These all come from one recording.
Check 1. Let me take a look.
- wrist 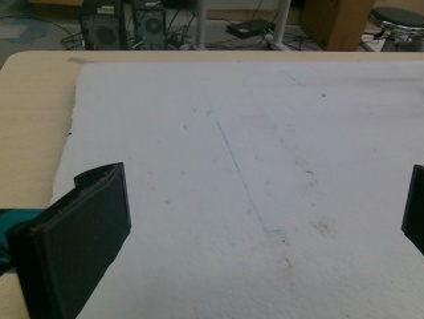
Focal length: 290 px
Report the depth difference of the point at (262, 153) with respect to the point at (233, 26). approx. -197.3 cm
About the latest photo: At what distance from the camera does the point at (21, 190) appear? approx. 22.5 cm
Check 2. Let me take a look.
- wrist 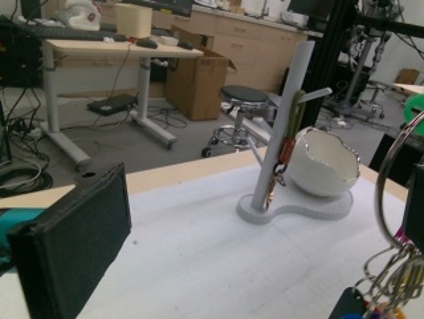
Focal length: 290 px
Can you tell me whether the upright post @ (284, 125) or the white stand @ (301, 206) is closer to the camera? the upright post
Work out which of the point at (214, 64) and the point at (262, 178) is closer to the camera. the point at (262, 178)
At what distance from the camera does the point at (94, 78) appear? approx. 182.7 cm
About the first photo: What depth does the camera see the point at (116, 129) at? approx. 26.0 cm
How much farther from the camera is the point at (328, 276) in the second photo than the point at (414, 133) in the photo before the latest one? 6.5 cm
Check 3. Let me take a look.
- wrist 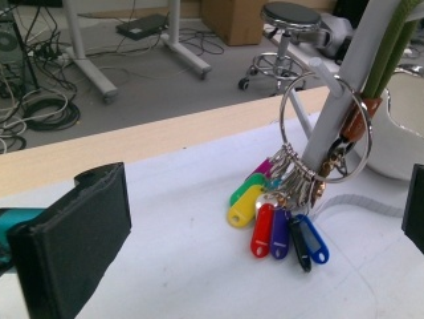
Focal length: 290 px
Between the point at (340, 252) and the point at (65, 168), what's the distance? approx. 28.5 cm
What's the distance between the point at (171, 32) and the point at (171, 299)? approx. 185.5 cm
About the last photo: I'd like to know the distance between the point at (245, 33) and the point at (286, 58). approx. 53.3 cm
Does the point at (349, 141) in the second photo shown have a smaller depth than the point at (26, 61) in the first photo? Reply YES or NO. NO
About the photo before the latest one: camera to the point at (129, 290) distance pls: approx. 30.5 cm
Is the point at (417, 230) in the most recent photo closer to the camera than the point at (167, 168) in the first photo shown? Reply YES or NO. YES
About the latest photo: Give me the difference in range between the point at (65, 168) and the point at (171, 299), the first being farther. approx. 9.3 cm
